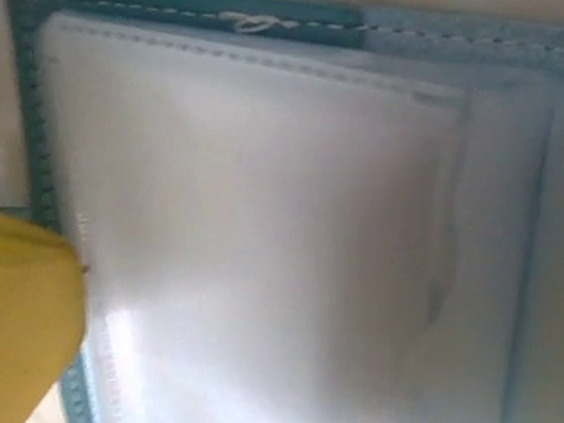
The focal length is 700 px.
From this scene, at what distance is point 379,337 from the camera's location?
10.0 cm

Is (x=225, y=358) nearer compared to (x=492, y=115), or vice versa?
(x=492, y=115)

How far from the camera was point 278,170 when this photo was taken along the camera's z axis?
97 mm

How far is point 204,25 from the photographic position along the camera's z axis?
9.5 centimetres

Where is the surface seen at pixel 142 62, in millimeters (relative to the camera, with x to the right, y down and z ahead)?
(-20, -21, 101)

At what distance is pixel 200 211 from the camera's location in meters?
0.106

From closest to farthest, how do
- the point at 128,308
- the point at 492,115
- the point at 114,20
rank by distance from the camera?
1. the point at 492,115
2. the point at 114,20
3. the point at 128,308

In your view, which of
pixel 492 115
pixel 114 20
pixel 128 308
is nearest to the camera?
pixel 492 115

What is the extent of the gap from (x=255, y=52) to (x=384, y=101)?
0.019 metres

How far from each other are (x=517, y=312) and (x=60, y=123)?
2.96 inches

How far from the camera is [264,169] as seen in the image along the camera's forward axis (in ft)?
0.321

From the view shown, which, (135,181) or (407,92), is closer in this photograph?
(407,92)

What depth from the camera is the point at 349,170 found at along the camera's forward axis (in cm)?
9.2

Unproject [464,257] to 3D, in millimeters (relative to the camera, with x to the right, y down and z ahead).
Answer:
(24, 6, 89)

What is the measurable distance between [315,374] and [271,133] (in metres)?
0.038

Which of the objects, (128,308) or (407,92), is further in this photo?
(128,308)

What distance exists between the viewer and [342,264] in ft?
0.321

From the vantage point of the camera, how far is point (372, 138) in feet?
0.290

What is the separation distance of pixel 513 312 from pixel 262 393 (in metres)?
0.045

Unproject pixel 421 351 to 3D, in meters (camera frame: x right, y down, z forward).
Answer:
(0.020, 0.020, 0.098)

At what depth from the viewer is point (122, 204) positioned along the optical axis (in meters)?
0.113

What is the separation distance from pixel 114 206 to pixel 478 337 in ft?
0.198
